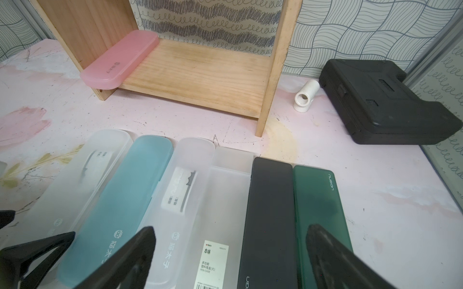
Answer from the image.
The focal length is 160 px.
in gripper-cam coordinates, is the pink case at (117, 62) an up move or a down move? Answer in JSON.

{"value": "up"}

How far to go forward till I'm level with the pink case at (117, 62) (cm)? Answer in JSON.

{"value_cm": 30.4}

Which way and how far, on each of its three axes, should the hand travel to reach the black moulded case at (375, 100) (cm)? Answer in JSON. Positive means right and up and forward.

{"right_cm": 30.4, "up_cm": 0.9, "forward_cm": 27.9}

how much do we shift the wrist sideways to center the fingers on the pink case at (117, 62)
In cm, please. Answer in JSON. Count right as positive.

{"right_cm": -23.4}

